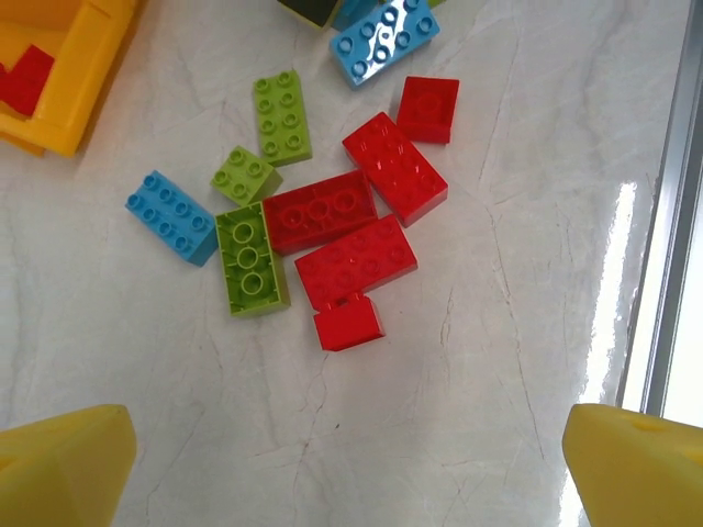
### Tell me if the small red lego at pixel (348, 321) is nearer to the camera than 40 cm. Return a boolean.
true

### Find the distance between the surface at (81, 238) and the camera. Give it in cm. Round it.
Its depth is about 31 cm.

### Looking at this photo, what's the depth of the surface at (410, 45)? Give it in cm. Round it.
Roughly 27 cm.

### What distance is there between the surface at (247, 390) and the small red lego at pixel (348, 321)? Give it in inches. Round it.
approx 3 in

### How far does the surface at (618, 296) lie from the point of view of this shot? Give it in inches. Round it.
Somewhere near 9 in.

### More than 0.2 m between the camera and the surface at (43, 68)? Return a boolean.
true

